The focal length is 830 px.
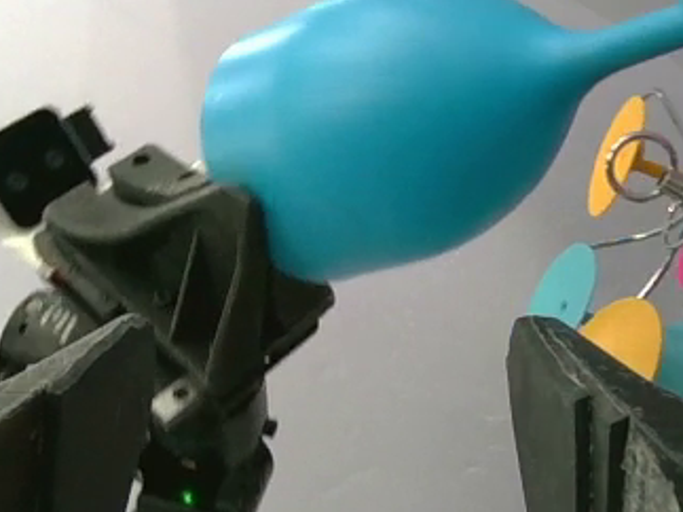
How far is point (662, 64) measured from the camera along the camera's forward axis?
3.260ft

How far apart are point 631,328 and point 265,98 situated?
0.208 m

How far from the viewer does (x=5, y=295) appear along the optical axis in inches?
33.26

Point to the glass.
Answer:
(398, 125)

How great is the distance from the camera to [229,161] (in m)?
0.243

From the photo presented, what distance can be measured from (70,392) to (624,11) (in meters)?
0.981

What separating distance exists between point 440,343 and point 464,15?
0.734m

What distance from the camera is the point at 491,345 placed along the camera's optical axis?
91.5 centimetres

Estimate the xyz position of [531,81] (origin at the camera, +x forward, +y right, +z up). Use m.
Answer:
(0.183, 0.042, 0.039)

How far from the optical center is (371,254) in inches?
8.92

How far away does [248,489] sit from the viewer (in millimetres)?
413

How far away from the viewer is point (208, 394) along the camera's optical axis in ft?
0.949

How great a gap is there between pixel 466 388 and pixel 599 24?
441 millimetres

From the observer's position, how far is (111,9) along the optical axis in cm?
90.6

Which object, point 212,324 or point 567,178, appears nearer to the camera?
point 212,324

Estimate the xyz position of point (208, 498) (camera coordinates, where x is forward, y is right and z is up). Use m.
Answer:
(0.388, -0.061, -0.111)

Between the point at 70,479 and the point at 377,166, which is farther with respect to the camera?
the point at 377,166

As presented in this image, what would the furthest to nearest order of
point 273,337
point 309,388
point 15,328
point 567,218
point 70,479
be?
point 567,218 > point 309,388 > point 15,328 > point 273,337 > point 70,479
